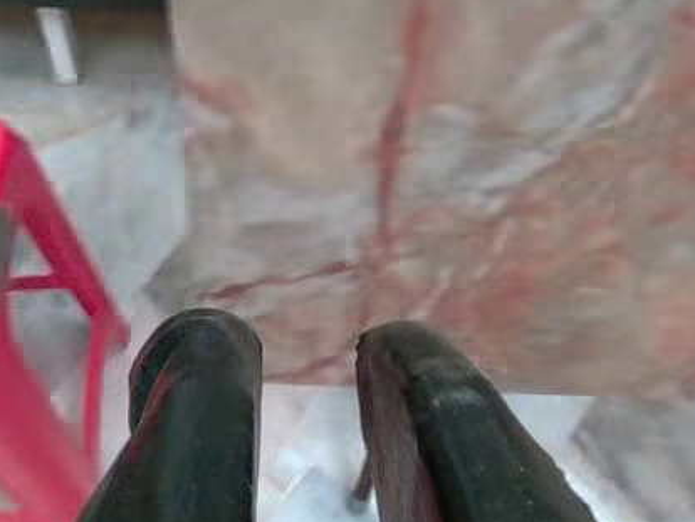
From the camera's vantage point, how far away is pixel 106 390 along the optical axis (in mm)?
880

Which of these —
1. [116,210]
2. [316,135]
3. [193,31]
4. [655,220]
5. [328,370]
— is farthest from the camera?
[116,210]

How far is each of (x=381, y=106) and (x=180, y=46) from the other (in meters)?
0.13

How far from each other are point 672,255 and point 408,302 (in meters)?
0.21

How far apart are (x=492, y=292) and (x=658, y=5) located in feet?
0.86

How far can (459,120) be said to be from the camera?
454mm

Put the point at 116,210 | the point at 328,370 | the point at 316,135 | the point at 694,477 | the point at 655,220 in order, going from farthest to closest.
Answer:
the point at 116,210 > the point at 694,477 > the point at 328,370 > the point at 655,220 > the point at 316,135

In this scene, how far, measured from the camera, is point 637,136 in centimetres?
47.4

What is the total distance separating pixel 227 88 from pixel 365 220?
5.90 inches

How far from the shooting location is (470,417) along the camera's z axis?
2.77 inches

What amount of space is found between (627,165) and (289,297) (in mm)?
279

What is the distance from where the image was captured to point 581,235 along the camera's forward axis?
547 millimetres

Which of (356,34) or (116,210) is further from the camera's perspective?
(116,210)

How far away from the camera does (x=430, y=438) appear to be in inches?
2.72

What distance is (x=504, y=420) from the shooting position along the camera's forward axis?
2.81 inches

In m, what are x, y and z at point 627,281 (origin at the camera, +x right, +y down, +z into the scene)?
(0.231, 0.017, 0.595)

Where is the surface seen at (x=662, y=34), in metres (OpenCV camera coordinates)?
(0.177, -0.129, 0.416)

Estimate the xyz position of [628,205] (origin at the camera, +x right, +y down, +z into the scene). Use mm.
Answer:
(203, -40, 525)

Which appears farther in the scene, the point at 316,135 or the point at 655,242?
the point at 655,242

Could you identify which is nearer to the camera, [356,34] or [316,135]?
[356,34]

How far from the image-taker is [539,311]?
622 millimetres

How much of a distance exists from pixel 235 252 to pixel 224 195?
0.207 ft

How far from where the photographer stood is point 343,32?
0.40 m
